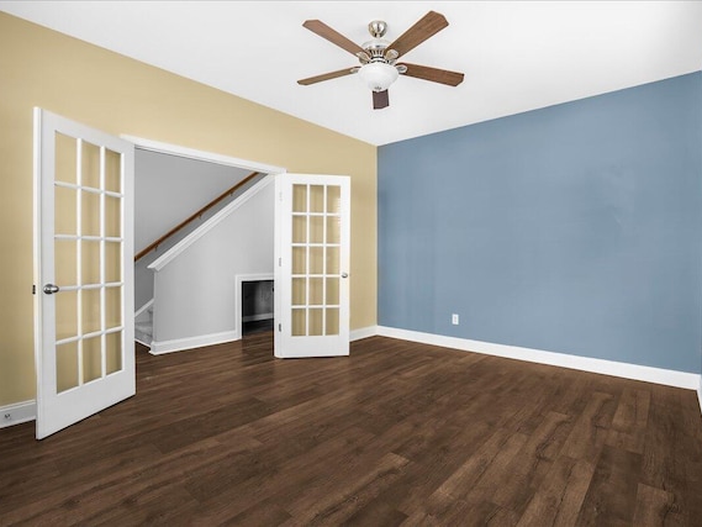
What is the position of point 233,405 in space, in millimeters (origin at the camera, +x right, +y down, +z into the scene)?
(-863, 1047, 2794)

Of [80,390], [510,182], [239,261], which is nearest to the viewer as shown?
[80,390]

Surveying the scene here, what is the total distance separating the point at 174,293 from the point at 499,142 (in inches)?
159

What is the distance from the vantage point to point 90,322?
2.73 metres

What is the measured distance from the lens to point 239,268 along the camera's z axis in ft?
16.5

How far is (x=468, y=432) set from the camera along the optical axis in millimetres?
2328

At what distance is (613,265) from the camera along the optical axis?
3.38m

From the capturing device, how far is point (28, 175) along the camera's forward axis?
2531mm

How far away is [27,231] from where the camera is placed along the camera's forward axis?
2535mm

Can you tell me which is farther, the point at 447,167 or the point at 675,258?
the point at 447,167

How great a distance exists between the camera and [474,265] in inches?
169

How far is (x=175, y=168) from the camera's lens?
6235 mm

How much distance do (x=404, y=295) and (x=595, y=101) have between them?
290cm

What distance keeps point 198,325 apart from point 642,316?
4.61 m

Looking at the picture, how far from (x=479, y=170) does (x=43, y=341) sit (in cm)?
412

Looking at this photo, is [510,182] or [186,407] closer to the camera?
[186,407]

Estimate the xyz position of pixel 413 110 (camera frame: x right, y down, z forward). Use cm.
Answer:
(66, -159, 391)

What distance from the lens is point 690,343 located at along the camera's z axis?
302 cm

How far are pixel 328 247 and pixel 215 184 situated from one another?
133 inches

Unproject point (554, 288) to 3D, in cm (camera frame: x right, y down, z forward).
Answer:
(203, 25, 371)

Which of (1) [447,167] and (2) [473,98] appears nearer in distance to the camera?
(2) [473,98]

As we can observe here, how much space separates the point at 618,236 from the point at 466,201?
5.05ft

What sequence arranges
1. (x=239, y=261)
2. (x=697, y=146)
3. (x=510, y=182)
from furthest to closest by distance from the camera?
(x=239, y=261) → (x=510, y=182) → (x=697, y=146)
